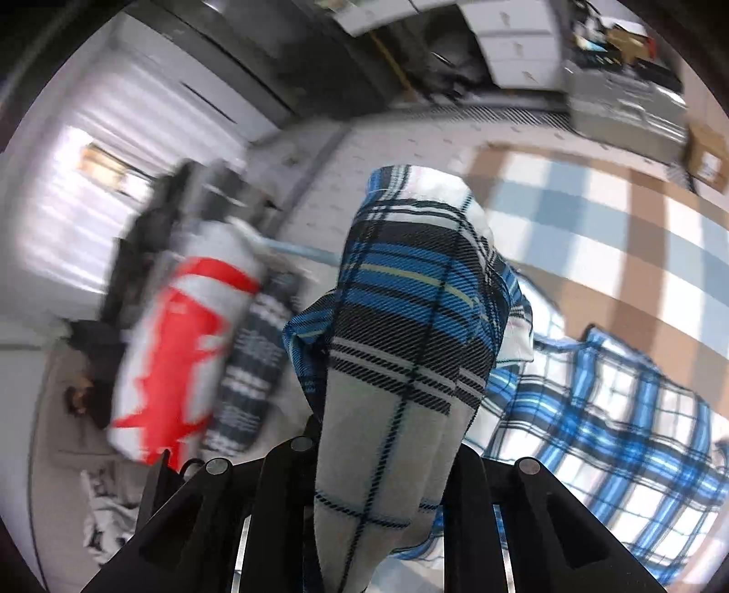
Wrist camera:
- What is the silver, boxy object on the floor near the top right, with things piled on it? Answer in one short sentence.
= It looks like a metal case.
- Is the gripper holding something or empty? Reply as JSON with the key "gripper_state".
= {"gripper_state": "holding something"}
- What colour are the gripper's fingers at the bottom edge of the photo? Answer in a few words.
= Black
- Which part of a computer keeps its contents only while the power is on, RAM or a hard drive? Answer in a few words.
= RAM
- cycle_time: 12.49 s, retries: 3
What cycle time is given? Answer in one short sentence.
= The cycle time is 12.49 s.
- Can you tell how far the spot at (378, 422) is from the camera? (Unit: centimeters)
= 6.0
